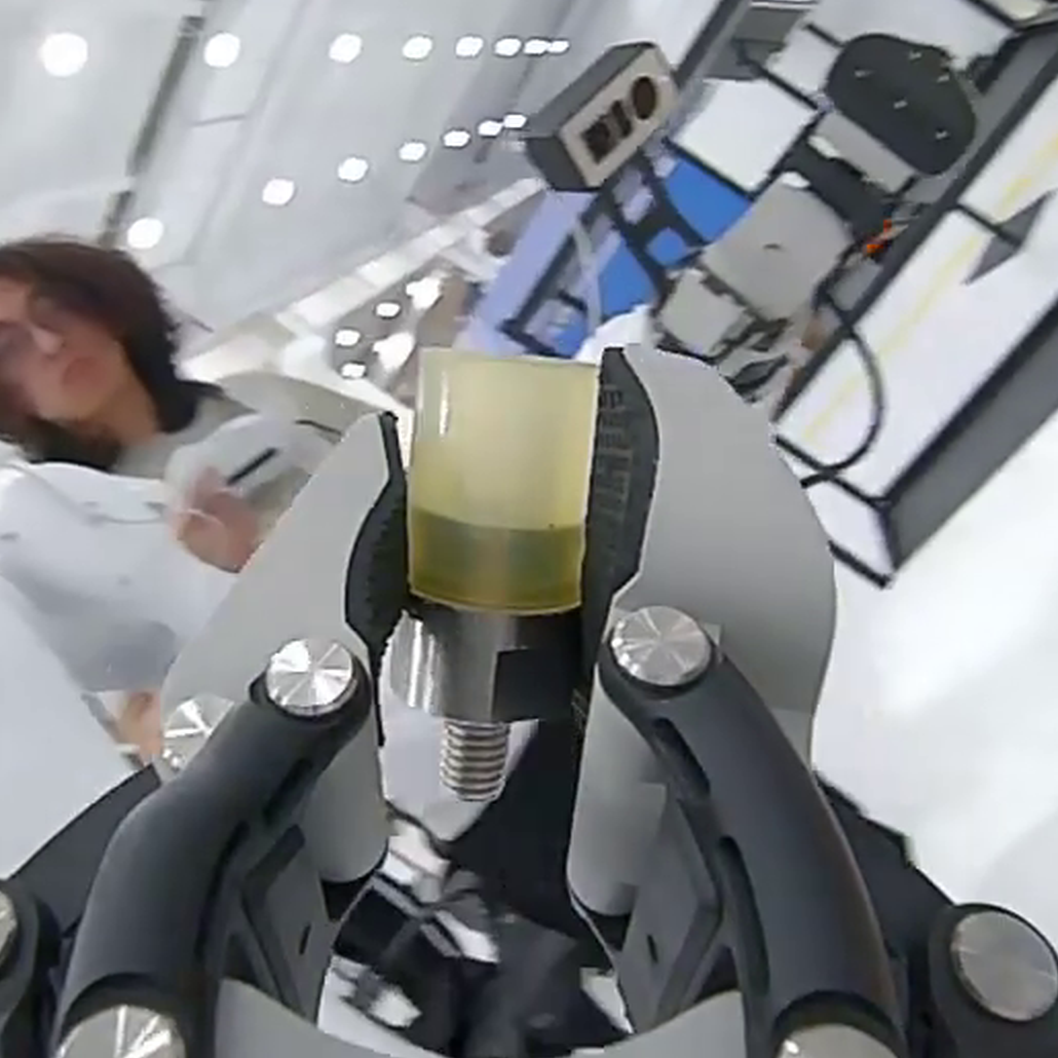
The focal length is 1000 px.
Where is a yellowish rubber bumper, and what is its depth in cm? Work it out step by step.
Location: (496, 498)
Endpoints: (481, 613), (504, 357)
Apparent span = sqrt((504 - 481)^2 + (613 - 357)^2) = 257 px
Real span ≈ 3.0 cm
Depth = focal length * real span / apparent span = 1000 * 3.0 / 257 = 11.7 cm
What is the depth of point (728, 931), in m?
0.073
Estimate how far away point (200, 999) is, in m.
0.066
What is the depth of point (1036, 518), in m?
0.653
